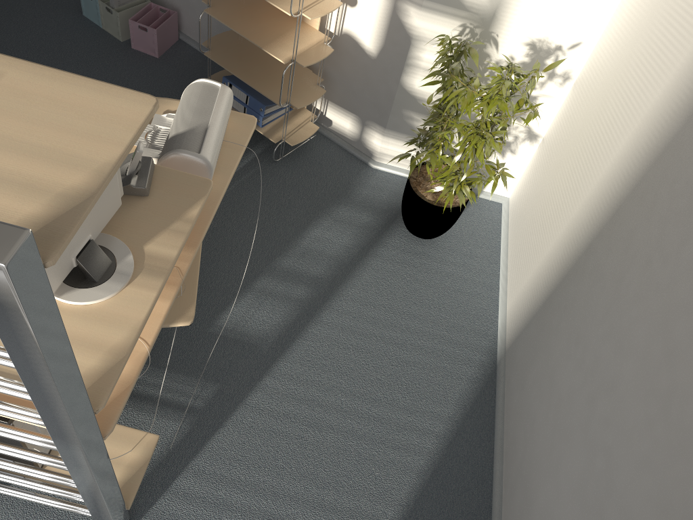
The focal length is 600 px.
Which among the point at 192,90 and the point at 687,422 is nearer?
the point at 687,422

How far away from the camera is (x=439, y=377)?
268cm

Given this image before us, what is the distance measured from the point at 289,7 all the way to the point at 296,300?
1.33 m

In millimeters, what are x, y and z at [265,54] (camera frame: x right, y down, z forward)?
(-444, -1129, 3298)

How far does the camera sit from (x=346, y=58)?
3.16 metres

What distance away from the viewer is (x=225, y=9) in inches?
120

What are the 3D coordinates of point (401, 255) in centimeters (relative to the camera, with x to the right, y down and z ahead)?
(28, -2, 309)

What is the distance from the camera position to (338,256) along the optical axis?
9.86ft

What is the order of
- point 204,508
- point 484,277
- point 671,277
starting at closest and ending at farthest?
point 671,277 < point 204,508 < point 484,277

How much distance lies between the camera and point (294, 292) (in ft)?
9.26

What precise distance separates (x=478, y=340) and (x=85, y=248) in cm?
186

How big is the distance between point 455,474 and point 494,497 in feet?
0.56

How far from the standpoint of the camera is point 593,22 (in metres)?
2.63

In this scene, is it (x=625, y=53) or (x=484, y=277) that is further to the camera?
(x=484, y=277)

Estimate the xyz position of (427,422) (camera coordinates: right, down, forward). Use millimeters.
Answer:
(342, 688, 2536)

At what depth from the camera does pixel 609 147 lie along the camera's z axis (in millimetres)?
2246

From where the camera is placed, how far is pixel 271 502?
2.23 meters

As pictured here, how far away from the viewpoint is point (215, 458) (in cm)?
228

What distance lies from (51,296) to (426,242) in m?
2.35

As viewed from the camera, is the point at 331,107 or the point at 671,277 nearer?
the point at 671,277

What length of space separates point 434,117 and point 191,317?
1526 millimetres

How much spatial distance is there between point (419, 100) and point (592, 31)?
0.86m

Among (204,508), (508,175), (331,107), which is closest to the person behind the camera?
(204,508)
